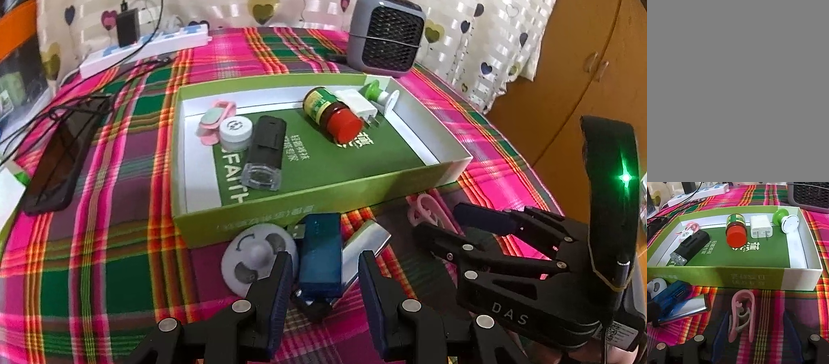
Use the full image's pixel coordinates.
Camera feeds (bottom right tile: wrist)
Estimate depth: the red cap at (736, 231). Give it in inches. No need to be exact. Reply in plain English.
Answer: From the lens, the red cap at (736, 231) is about 7 inches away.
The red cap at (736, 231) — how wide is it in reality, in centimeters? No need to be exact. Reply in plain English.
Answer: A gripper closing on the red cap at (736, 231) needs an opening of about 3 centimeters.
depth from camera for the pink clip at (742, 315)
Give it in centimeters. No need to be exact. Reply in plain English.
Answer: The distance between the lens and the pink clip at (742, 315) is 13 centimeters.
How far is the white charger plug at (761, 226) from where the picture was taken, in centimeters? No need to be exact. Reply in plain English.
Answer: The white charger plug at (761, 226) lies at roughly 19 centimeters from the camera.
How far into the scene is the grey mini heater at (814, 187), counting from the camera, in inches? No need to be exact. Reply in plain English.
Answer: The range from the camera to the grey mini heater at (814, 187) is 8 inches.
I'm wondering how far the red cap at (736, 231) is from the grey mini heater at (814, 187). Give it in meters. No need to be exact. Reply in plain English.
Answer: The grey mini heater at (814, 187) and the red cap at (736, 231) sit about 0.20 meters from each other.
